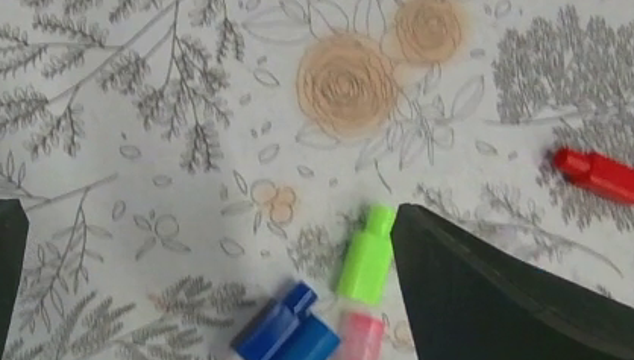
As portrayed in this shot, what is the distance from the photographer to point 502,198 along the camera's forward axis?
263mm

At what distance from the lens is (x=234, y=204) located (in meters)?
0.233

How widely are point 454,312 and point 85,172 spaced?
0.477 feet

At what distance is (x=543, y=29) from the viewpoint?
0.897ft

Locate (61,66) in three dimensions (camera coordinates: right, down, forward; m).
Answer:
(-0.090, -0.040, 0.218)

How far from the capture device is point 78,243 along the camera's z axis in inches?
8.53

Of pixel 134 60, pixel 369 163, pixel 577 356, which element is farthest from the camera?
pixel 369 163

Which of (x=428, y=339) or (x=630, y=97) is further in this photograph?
(x=630, y=97)

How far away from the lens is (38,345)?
211mm

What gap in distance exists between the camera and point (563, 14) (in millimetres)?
276

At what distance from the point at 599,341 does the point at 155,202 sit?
0.555 feet

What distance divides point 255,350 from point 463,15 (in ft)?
0.493

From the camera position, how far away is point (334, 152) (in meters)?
0.245

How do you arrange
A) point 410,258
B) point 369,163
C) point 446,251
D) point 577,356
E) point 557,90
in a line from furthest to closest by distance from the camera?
1. point 557,90
2. point 369,163
3. point 410,258
4. point 446,251
5. point 577,356

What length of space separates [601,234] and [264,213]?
134 millimetres

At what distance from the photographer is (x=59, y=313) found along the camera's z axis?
21.4 centimetres

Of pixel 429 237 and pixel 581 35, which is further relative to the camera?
pixel 581 35

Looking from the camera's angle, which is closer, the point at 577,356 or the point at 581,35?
the point at 577,356

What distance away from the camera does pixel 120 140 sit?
0.223m

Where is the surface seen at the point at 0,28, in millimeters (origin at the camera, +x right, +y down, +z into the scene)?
(-111, -53, 213)

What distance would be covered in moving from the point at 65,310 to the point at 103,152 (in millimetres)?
55

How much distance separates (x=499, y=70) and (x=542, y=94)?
0.065 ft

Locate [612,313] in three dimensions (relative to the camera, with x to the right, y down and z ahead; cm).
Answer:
(3.8, 1.7, 9.4)
